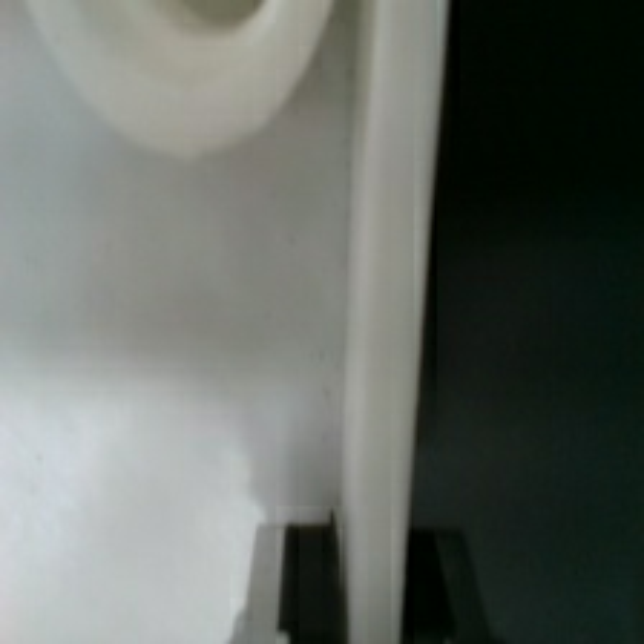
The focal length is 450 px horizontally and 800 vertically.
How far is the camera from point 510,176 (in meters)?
0.084

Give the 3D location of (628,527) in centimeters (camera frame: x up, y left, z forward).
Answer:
(-2.7, -6.9, 10.4)

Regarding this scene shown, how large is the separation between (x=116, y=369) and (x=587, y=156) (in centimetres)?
10.0

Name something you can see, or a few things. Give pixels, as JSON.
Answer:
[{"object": "round socket", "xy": [202, 73]}]

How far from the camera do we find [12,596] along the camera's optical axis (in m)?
0.114

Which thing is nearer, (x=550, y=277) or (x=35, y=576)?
(x=550, y=277)

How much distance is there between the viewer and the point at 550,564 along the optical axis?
10.5 centimetres

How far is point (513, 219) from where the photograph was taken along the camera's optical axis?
0.282ft

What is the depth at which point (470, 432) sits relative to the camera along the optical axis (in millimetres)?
97

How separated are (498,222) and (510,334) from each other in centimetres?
1.4

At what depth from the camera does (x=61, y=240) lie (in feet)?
0.312

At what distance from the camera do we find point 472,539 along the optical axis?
104 millimetres

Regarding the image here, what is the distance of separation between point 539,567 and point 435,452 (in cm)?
3.1

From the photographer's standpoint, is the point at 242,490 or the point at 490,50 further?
the point at 242,490

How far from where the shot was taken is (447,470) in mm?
99

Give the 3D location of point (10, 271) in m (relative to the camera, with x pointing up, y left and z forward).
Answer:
(0.005, 0.067, 0.096)
